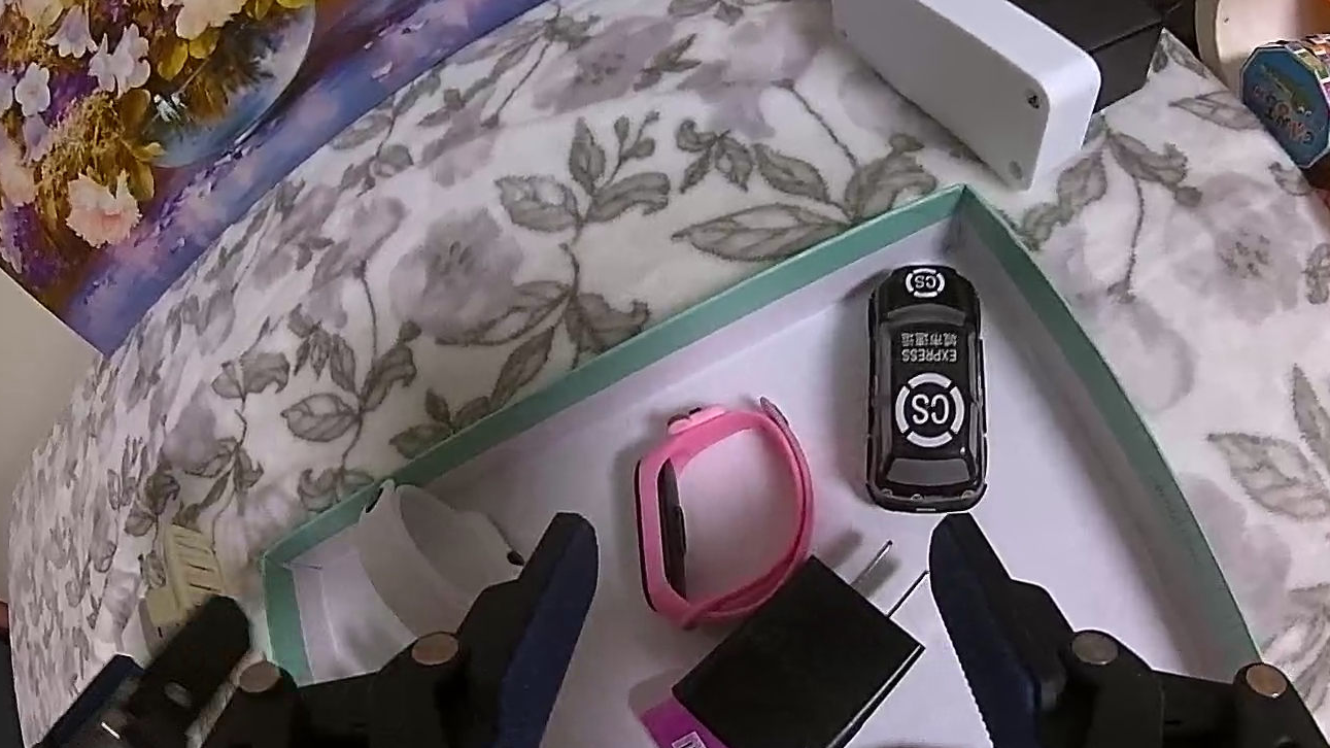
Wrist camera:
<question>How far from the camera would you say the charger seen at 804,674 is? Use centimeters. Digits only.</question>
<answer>13.6</answer>
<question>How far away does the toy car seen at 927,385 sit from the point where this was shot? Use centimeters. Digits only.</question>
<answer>15.6</answer>
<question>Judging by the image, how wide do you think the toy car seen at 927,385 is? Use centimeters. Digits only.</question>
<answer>3.1</answer>
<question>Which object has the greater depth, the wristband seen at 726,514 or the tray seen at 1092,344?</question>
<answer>wristband</answer>
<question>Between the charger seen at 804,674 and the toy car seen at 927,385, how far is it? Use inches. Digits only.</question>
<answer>3.0</answer>
